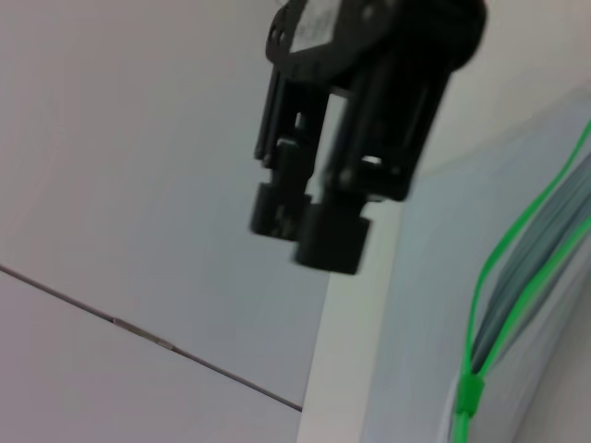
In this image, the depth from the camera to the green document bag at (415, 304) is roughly 16.0 inches.
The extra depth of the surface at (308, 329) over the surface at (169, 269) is 2.6 inches.
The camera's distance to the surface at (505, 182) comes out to 15.5 inches.
